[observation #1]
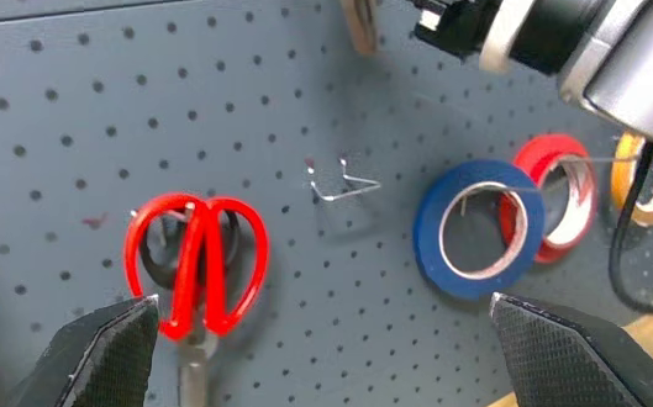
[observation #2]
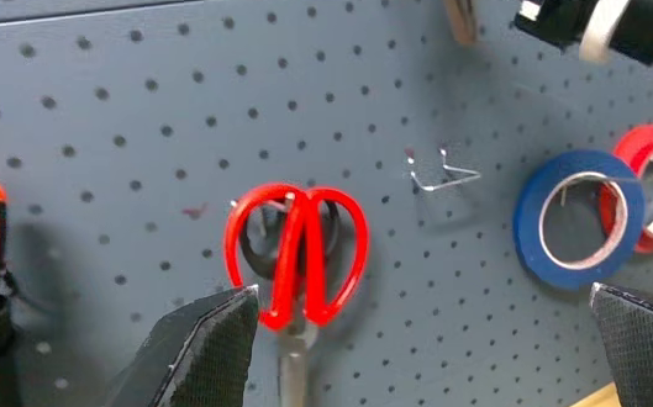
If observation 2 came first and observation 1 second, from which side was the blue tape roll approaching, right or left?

Right

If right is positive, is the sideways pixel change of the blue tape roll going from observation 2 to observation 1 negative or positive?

Negative

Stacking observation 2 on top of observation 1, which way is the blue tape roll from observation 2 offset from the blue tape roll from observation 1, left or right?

Right

